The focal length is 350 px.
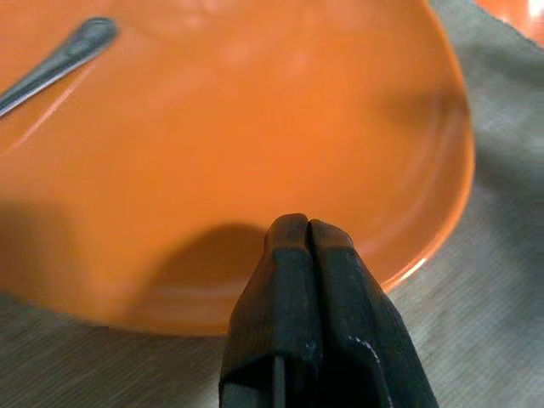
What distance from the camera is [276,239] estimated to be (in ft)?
0.27

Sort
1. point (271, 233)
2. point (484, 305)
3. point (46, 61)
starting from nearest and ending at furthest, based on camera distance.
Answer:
point (271, 233)
point (484, 305)
point (46, 61)

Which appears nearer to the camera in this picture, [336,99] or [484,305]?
[484,305]

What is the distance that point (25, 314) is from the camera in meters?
0.10

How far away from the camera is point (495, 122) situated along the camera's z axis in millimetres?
147

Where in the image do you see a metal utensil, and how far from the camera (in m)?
[55, 64], 0.138 m

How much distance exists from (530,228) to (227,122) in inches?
4.76

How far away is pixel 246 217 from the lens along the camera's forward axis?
0.385ft

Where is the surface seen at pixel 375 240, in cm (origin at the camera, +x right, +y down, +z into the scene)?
(3.5, 1.2, 12.2)

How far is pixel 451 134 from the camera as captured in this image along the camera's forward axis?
13.5 centimetres

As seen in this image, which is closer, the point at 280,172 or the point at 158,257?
the point at 158,257

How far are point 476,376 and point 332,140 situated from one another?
3.72 inches

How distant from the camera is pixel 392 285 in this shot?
11.5 cm

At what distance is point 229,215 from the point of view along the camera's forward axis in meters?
0.12

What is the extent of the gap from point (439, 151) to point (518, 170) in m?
0.03

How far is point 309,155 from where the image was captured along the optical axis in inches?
5.35

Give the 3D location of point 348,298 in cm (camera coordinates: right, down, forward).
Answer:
(1.3, 1.7, 6.3)
